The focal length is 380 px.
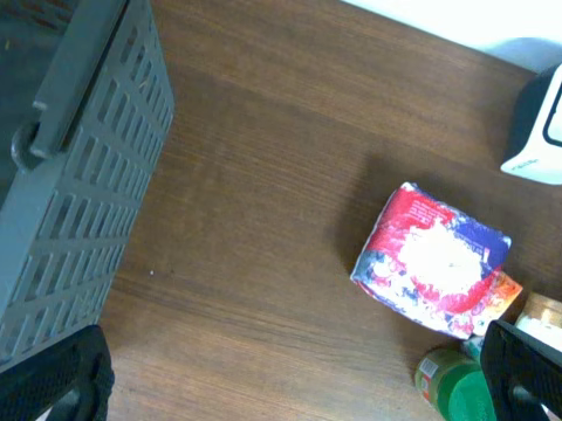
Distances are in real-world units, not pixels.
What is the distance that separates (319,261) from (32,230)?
0.302 m

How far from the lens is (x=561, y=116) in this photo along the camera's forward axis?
392 millimetres

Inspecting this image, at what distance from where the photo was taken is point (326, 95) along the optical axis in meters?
0.458

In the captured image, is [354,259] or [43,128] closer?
[43,128]

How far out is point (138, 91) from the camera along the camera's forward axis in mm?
284

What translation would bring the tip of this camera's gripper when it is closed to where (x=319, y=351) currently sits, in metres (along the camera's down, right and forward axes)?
(0.126, 0.040, 0.334)

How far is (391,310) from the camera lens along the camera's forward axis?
0.437 meters

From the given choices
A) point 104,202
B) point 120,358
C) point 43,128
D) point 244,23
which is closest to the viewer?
point 43,128

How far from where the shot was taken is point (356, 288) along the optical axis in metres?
0.438

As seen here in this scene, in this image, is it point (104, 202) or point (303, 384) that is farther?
point (303, 384)

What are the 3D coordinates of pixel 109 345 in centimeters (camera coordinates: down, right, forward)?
(14.7, -18.7, 42.1)

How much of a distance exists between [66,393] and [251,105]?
40.5 cm

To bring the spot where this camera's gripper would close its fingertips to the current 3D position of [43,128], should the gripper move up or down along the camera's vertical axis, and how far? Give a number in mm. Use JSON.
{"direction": "up", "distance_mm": 72}

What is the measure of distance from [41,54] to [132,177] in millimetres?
191

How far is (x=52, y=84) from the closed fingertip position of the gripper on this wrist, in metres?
0.171

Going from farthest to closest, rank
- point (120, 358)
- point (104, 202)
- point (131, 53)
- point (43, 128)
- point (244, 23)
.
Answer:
point (244, 23) → point (120, 358) → point (104, 202) → point (131, 53) → point (43, 128)

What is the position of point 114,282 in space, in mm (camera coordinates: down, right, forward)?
(79, -183, 426)

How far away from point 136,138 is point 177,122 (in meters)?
0.135

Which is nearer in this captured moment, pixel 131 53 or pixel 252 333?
pixel 131 53

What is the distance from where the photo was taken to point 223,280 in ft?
1.421

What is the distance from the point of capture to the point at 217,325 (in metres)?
0.428

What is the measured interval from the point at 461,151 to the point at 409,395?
0.299 m

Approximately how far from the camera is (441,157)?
1.499 ft

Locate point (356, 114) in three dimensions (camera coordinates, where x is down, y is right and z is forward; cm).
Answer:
(-11.7, 9.2, 45.8)

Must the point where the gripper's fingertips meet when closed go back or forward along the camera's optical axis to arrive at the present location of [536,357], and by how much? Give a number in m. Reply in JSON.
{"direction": "back", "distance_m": 0.022}

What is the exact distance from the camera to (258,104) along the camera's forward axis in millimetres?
454

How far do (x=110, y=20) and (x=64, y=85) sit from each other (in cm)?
4.2
